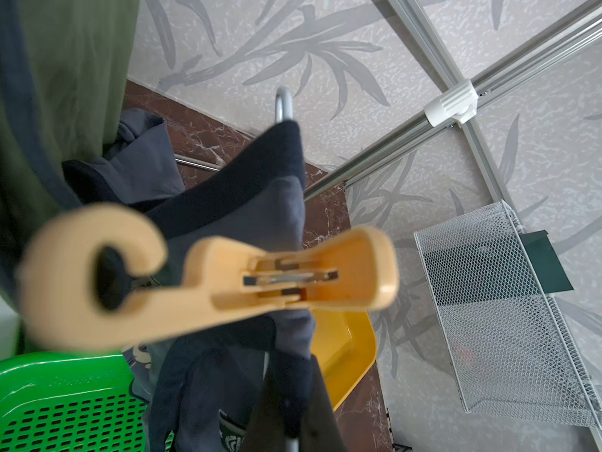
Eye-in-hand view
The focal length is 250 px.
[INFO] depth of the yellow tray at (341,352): 58 cm
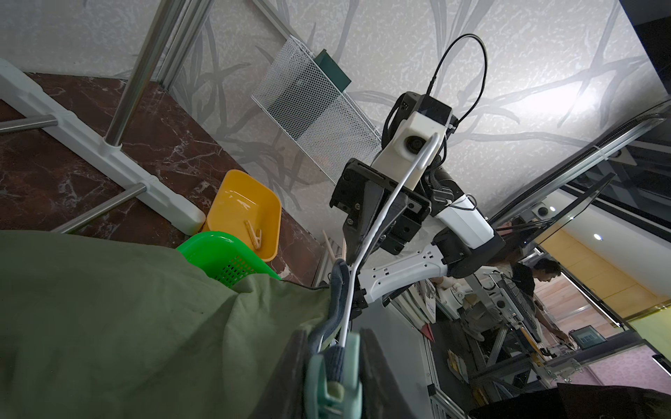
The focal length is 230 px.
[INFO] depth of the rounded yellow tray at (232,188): 63 cm
